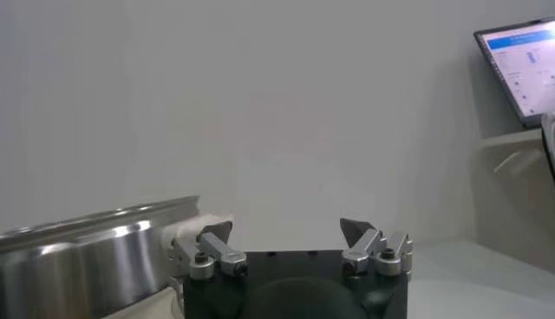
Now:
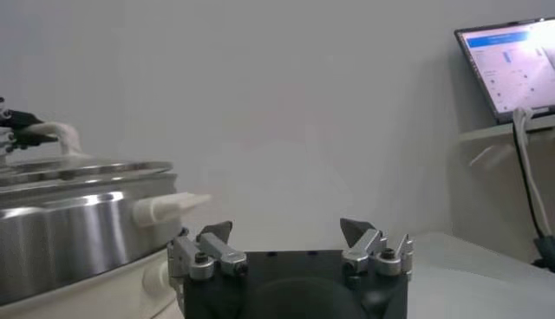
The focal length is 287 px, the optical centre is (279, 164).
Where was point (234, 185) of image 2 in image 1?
[252, 197]
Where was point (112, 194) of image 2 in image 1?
[140, 224]
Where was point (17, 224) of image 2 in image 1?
[53, 261]
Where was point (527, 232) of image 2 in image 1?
out of view
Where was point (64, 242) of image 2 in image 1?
[96, 275]
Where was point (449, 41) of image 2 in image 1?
[468, 43]
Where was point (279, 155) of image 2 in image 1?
[297, 166]
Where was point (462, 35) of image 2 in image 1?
[482, 37]
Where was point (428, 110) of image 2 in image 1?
[448, 115]
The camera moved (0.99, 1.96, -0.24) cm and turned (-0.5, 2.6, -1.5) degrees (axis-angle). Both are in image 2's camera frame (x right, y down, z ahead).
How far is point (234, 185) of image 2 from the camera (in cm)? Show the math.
Match in image 1: (252, 197)
Lens distortion: small
Corrected for the turn = (252, 197) rotated by (0.5, -2.6, 1.5) degrees = (238, 194)
Disparity in y = 194 - 185 = 9 px, too small to triangulate
Estimated depth ≈ 65.3 cm
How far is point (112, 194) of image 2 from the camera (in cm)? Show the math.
Match in image 1: (140, 224)
Lens distortion: small
Corrected for the turn = (140, 224) rotated by (0.5, -2.6, 1.5) degrees = (122, 219)
Disparity in y = 219 - 194 = 25 px
Pixels from centre = 219 - 164 = 55 px
Depth = (focal length · move down - pixels from centre · move ahead) / disparity = (287 · 1.96 - 55 · (-0.24)) / 25 = (562.52 - (-13.2)) / 25 = 575.72 / 25 = 23.0 cm
